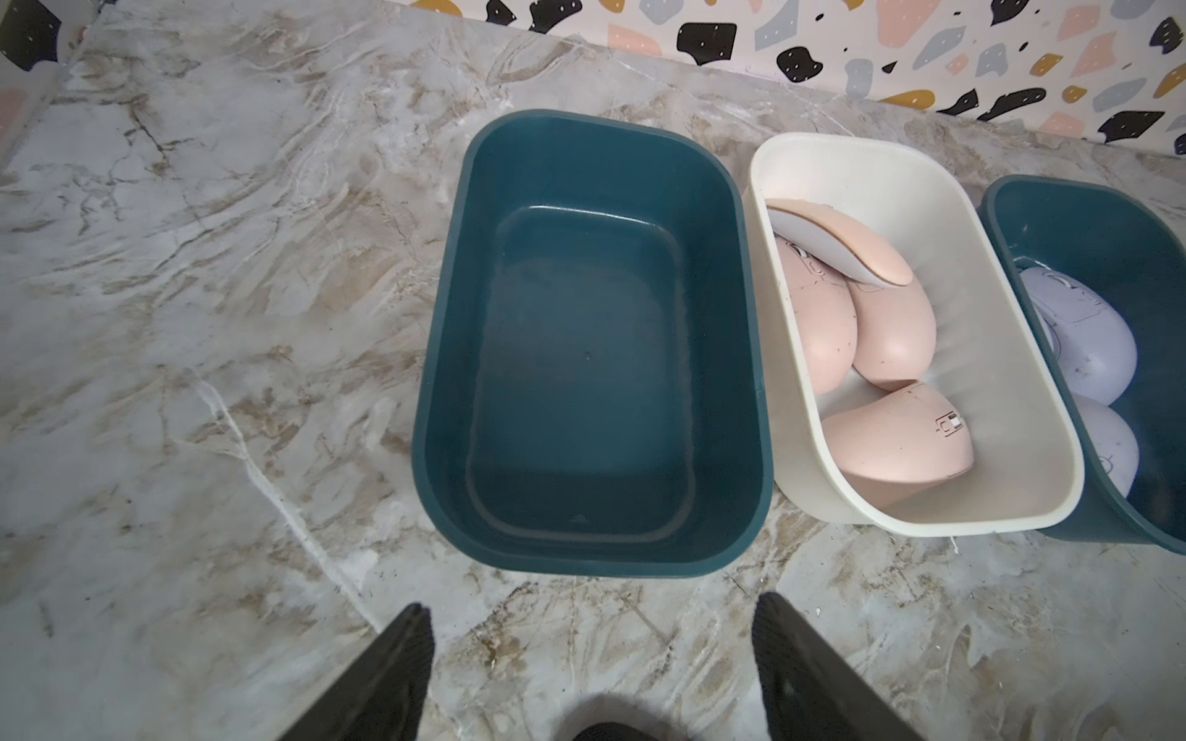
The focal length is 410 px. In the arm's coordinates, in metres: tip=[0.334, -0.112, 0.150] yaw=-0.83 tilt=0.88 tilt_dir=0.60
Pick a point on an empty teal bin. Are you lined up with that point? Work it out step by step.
Empty teal bin: at (443, 359)
Spot straight below the gripper: (543, 595)
Gap right in the picture ≈ -0.055 m
Gap up in the picture ≈ 0.096 m
Picture right, in the arm's axes = (cos(yaw), sin(yaw)) = (cos(-0.83), sin(-0.83)) = (0.675, -0.738)
Picture up, in the arm's axes = (-sin(yaw), cos(yaw)) = (0.738, 0.675)
Move = gap right × picture right + gap up × picture up = -0.055 × (0.675, -0.738) + 0.096 × (0.738, 0.675) = (0.034, 0.105) m
New position = tip + move = (0.334, -0.112) + (0.034, 0.105) = (0.368, -0.007) m
Length of the move = √(0.034² + 0.105²) = 0.110 m
Lined up (within 0.02 m)? 0.110 ≥ 0.02, so no
